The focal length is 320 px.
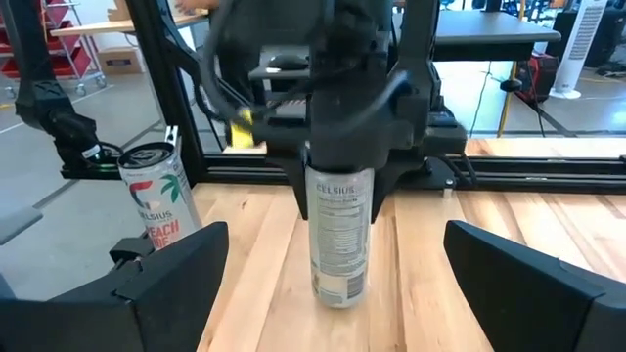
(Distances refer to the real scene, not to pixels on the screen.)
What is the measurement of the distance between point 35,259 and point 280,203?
174.5 cm

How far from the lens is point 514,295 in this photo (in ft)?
0.250

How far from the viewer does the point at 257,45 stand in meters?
0.156

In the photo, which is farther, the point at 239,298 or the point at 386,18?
the point at 239,298

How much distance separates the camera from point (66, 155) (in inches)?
22.95

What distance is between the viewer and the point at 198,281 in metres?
0.084

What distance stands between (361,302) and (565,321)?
28.9cm

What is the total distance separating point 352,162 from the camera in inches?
7.92

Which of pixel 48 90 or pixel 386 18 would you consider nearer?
pixel 386 18

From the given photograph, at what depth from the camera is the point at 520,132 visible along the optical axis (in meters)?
2.436

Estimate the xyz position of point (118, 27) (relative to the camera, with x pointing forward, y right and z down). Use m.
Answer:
(2.019, -1.223, -0.962)

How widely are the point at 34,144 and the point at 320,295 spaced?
11.730 feet

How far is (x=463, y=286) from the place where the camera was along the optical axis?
97 millimetres

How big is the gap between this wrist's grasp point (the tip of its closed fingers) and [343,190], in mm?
141

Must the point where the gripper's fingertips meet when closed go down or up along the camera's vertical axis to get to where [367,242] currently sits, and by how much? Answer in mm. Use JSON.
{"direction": "down", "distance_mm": 41}

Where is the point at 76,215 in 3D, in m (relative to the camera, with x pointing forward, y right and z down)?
(1.869, -1.382, 0.225)

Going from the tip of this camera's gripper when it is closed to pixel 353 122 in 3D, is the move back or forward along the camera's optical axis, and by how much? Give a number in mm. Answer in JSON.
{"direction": "forward", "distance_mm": 75}

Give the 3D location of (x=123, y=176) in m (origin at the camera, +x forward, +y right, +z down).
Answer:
(0.304, -0.179, -0.001)

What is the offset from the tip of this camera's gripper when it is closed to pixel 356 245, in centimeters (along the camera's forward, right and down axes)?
(17.7, 3.2, 4.3)

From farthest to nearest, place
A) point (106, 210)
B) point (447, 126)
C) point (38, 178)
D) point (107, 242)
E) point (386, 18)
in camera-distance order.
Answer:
point (38, 178) → point (106, 210) → point (107, 242) → point (447, 126) → point (386, 18)

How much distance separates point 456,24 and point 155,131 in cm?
254.3

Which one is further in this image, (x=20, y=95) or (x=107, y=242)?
(x=107, y=242)

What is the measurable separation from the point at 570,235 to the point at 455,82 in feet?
9.994

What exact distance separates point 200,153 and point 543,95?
132.59 inches

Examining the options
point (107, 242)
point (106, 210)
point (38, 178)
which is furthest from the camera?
point (38, 178)

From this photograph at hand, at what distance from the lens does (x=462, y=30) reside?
729mm

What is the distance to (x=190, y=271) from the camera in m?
0.080
